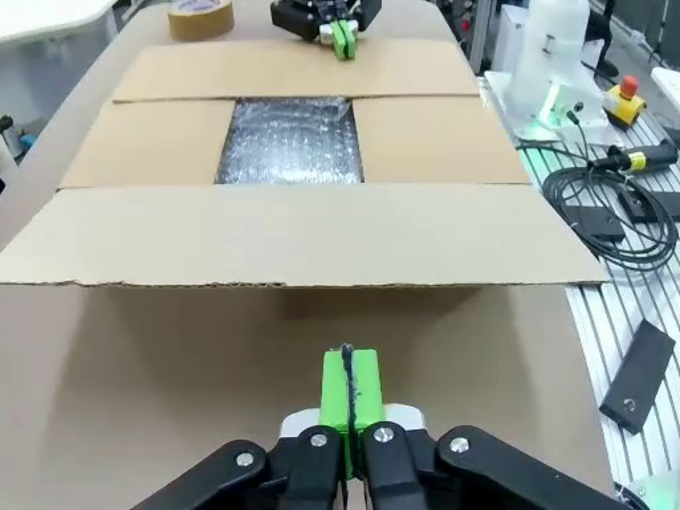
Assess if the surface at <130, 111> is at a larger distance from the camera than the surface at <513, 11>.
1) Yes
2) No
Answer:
2
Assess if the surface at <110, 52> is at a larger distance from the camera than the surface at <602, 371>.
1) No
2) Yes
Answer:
2
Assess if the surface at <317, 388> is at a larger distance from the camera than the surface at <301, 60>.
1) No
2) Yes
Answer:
1
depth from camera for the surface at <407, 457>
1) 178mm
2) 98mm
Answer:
2
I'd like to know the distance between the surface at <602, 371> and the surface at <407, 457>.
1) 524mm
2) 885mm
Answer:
1
